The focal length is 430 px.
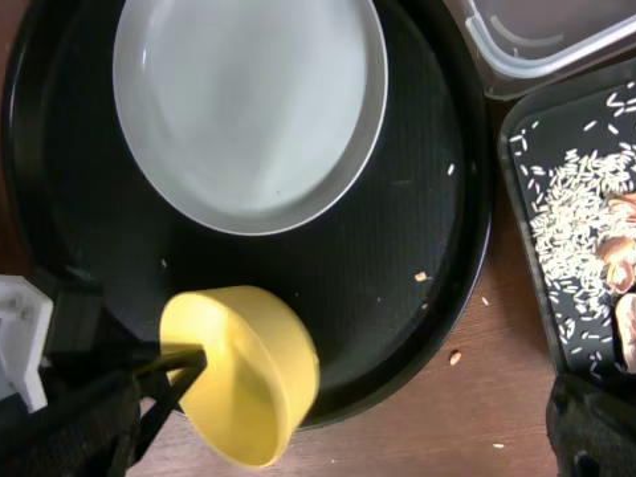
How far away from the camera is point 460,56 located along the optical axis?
22.6 centimetres

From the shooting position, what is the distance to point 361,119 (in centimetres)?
26.4

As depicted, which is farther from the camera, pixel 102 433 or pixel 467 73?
pixel 467 73

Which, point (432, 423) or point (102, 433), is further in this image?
point (432, 423)

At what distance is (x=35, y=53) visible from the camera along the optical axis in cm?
32.5

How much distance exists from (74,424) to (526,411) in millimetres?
282

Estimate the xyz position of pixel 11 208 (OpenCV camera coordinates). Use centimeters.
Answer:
(-24.7, -2.4, 35.7)

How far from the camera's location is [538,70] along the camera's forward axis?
0.22 m

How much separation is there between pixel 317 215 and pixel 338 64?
0.312 ft

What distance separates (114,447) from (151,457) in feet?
1.21

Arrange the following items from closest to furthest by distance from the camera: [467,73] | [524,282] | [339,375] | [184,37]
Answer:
[467,73] → [524,282] → [184,37] → [339,375]

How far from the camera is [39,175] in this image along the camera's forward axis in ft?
1.18

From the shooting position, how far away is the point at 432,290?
27.6 cm

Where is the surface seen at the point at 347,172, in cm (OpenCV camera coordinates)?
(1.9, -4.2, 27.5)

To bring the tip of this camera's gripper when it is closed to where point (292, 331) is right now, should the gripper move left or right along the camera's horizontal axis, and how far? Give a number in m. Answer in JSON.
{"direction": "left", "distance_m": 0.022}

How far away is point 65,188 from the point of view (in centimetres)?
36.0

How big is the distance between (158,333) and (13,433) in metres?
0.31

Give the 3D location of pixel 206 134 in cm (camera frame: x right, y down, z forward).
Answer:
(-7.7, -7.2, 30.3)

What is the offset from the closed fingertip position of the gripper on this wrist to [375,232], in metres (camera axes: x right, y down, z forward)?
(0.033, -0.039, 0.187)

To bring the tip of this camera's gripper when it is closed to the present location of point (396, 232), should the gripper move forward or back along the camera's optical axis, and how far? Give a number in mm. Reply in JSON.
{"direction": "forward", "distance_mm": 182}

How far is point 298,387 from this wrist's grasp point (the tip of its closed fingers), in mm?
191

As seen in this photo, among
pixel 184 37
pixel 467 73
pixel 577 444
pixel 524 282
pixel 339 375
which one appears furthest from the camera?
pixel 339 375

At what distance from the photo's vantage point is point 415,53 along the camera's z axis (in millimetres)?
249

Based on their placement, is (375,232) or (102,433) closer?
(102,433)

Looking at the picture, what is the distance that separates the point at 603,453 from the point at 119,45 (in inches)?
13.03

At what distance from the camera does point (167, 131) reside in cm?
30.3

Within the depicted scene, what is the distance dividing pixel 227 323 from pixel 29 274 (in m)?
0.21
